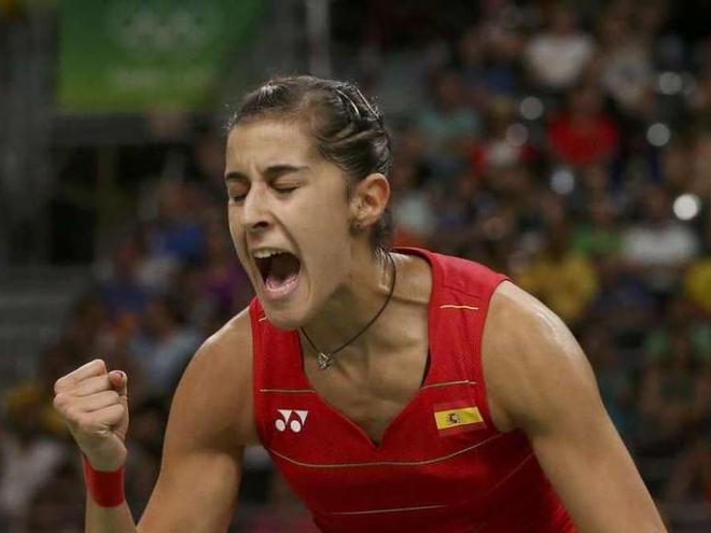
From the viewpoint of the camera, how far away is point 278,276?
3796 mm

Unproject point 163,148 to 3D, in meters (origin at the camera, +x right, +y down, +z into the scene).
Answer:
(-1.45, -0.90, 13.33)

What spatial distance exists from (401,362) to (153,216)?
8.51 metres

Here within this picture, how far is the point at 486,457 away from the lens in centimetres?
394

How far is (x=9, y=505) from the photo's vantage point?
9.92 metres

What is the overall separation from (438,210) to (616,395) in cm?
172

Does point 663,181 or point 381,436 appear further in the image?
point 663,181

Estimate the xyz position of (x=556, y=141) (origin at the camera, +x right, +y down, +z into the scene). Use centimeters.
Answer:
(128, -79, 1126)

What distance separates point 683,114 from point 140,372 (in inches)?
151

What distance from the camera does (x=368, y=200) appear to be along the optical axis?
3.84 m

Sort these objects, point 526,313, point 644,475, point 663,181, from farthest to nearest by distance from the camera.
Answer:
point 663,181 → point 644,475 → point 526,313

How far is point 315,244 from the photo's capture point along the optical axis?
371 centimetres

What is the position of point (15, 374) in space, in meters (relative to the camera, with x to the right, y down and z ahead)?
(-2.37, 0.75, 12.30)

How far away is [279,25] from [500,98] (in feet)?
6.66

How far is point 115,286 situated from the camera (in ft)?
37.7

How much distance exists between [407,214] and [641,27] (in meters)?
2.50

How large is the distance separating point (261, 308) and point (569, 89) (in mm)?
7695

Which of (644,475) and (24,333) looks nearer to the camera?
(644,475)

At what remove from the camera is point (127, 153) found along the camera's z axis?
13.7 m

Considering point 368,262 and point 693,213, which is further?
point 693,213

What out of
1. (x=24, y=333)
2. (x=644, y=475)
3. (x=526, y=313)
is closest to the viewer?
(x=526, y=313)

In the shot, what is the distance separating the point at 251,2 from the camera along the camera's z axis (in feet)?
37.2

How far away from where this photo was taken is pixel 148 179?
44.6 feet
